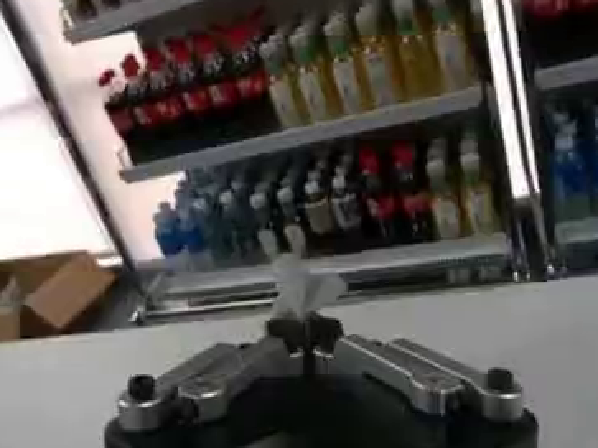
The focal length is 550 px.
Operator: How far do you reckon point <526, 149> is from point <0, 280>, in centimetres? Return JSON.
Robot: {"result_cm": 239.4}
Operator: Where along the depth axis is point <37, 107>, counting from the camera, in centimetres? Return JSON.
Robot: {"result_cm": 216.0}
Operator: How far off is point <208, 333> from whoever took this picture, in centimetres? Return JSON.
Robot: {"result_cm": 48.9}
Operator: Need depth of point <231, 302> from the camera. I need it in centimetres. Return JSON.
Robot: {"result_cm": 132.5}
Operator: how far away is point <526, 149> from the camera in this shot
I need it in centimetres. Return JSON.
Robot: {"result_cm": 99.8}
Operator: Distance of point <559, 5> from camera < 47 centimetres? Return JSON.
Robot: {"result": false}
